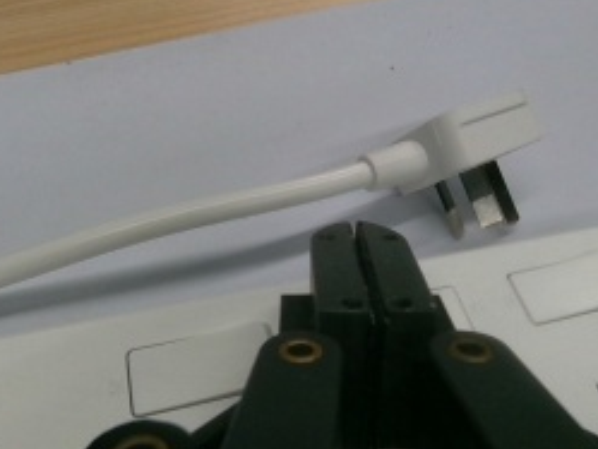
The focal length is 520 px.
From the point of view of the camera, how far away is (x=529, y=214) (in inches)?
6.73

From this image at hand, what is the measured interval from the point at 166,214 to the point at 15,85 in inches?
3.82

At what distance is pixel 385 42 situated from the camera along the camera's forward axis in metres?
0.218

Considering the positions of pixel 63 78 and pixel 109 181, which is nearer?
pixel 109 181

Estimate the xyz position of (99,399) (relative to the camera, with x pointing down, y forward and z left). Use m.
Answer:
(0.034, 0.099, 0.038)

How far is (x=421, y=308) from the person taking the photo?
0.077m

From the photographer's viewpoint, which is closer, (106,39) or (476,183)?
(476,183)

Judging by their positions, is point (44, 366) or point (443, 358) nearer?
point (443, 358)

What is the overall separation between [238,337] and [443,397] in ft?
0.172

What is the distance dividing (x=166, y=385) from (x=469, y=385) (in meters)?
0.061

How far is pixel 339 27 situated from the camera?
221 mm

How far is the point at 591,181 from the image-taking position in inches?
7.22

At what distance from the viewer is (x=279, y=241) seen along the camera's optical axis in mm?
156

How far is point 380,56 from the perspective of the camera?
212mm

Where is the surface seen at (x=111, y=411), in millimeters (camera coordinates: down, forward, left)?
(36, 98, 36)

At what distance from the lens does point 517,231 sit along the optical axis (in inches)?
6.55

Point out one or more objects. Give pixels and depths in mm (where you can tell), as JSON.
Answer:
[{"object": "power strip", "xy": [560, 346], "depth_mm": 116}, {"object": "white cable", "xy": [92, 243]}]

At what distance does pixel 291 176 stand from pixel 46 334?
9.0cm
